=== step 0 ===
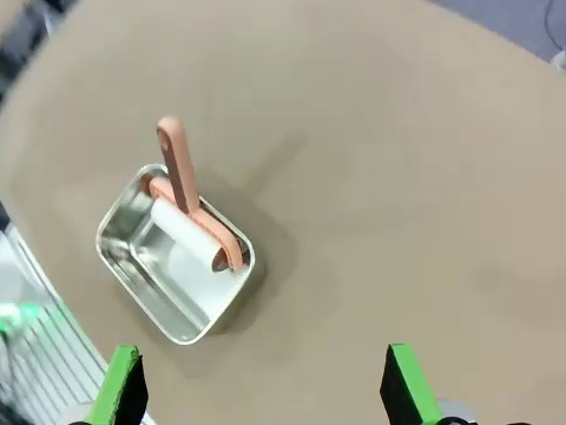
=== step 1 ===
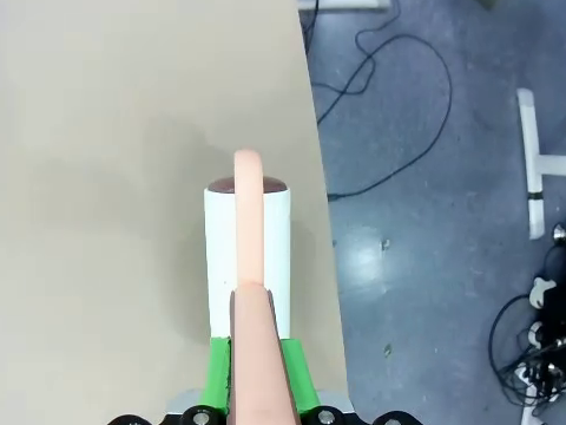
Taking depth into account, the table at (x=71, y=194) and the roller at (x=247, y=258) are 15.6 centimetres apart.
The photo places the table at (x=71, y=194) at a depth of 25.6 centimetres.
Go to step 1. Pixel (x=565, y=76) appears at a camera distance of 119.0 centimetres.
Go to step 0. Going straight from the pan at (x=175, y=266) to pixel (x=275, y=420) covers 20.8 centimetres.
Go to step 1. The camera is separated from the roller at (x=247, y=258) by 16.6 centimetres.
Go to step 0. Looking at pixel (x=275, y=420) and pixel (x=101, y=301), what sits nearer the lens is pixel (x=275, y=420).
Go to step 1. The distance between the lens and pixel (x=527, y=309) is 125.0 centimetres.
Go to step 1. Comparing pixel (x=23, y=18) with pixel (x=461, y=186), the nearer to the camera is pixel (x=23, y=18).
